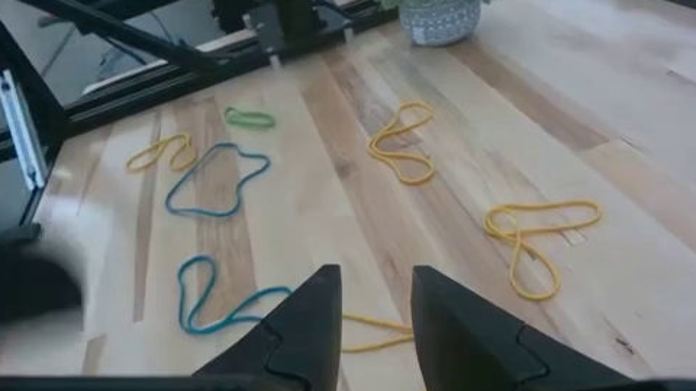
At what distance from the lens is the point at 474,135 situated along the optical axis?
1.379 ft

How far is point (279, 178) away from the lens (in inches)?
17.31

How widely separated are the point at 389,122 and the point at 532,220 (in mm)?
186

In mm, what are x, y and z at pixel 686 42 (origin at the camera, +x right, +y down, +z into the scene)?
(316, -143, 450)

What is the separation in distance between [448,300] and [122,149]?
0.564 metres

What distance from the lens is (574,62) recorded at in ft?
1.545

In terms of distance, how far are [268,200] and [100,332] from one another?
0.552 ft

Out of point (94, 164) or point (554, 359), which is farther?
point (94, 164)

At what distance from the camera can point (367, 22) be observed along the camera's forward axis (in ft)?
2.143

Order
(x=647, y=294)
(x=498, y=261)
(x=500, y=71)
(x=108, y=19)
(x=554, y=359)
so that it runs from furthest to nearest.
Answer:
(x=108, y=19)
(x=500, y=71)
(x=498, y=261)
(x=647, y=294)
(x=554, y=359)

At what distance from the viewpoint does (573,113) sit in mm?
410

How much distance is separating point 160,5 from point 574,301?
1.046m

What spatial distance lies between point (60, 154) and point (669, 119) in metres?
0.660

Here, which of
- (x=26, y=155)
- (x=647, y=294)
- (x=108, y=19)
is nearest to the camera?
(x=647, y=294)

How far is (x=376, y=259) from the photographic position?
33.8cm

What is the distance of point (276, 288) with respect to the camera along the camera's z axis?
33.9 cm

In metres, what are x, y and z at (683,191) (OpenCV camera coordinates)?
(0.224, -0.002, 0.321)

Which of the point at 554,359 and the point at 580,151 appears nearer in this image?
the point at 554,359

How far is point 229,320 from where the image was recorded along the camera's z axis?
327 millimetres

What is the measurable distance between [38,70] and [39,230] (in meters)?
0.241

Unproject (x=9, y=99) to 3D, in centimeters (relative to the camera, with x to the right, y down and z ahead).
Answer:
(-41.0, -11.7, 55.6)

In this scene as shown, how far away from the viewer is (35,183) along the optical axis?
1.777ft
